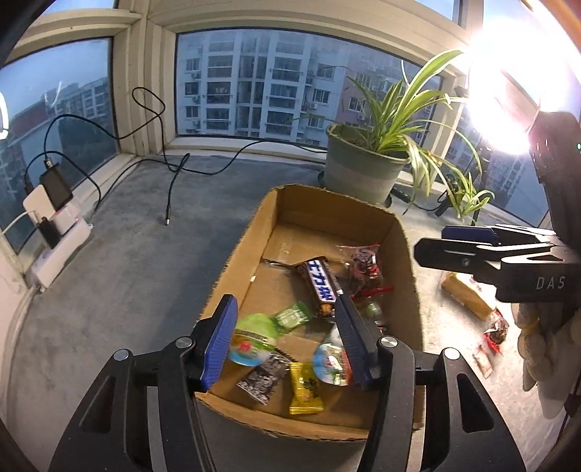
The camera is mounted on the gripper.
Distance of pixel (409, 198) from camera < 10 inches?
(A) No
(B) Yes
A

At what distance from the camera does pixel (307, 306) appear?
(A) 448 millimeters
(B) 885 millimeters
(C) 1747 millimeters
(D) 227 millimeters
D

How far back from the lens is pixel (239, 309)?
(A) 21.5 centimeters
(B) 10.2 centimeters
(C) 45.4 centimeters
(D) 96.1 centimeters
A

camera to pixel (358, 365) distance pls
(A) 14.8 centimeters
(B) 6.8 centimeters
B

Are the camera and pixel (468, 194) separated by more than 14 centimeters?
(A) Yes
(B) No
A

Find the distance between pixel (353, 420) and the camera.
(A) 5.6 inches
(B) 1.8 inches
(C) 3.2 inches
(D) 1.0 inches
A

